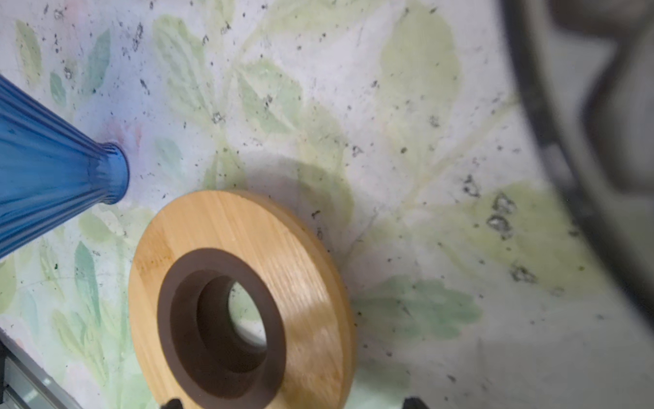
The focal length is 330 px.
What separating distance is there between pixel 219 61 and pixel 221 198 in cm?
6.5

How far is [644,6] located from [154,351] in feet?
0.610

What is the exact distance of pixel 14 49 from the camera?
20.3 cm

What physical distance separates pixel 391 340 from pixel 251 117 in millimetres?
99

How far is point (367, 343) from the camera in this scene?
121 millimetres

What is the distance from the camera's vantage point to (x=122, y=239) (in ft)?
0.559

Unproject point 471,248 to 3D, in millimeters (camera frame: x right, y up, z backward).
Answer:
(45, -14, -108)

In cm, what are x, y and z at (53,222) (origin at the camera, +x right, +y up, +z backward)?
(-11.9, -0.7, -13.0)

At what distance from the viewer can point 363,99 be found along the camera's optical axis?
0.393ft

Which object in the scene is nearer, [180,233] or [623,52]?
[623,52]

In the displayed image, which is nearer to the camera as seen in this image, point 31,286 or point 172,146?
point 172,146

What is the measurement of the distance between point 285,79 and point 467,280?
0.095 m

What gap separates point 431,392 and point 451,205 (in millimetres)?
60

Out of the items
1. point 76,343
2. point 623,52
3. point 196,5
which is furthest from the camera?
point 76,343

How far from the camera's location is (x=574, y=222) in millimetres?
99

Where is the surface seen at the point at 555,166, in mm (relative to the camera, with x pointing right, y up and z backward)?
(63, 9, -100)

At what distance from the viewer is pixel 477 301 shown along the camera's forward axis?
108mm

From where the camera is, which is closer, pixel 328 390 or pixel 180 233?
pixel 328 390

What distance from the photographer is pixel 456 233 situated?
110 mm

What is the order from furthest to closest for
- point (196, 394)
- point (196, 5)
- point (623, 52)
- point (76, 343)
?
point (76, 343) > point (196, 5) > point (196, 394) > point (623, 52)

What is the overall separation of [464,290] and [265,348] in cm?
8.2

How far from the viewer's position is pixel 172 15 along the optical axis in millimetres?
151

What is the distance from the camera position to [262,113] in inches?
5.31
